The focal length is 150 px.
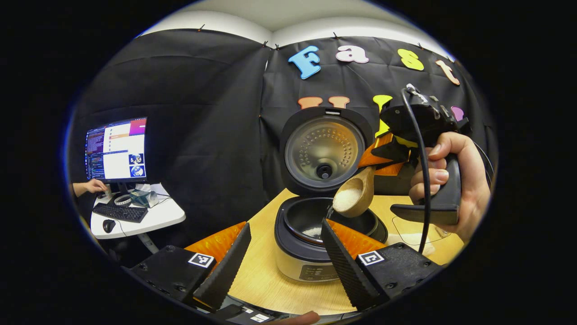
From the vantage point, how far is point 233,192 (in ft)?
2.845

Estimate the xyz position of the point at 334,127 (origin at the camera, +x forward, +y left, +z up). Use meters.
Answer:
(0.288, -0.106, 0.088)

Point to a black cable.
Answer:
(427, 181)

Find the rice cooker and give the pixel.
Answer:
[316,257]

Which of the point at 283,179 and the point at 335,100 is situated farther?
the point at 335,100

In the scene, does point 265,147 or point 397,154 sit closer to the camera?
point 397,154

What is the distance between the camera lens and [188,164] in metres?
0.653

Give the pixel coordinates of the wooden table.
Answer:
[262, 279]

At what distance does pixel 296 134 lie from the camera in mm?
305

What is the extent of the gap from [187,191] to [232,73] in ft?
2.749

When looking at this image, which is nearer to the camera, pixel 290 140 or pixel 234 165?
pixel 290 140

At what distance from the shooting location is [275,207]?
1.960 ft

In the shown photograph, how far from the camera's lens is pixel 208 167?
0.735 metres

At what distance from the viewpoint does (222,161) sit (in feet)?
2.575

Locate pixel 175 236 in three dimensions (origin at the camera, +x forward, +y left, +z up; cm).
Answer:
(52.6, 62.1, -46.6)

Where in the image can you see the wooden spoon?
[354, 196]

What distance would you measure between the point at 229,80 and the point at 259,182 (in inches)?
31.14

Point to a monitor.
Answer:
(117, 149)

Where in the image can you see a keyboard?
[120, 211]

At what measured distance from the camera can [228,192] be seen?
2.777 ft

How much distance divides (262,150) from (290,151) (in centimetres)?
63.1

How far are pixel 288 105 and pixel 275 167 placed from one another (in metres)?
0.448

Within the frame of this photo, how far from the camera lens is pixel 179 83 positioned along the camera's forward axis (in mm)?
489
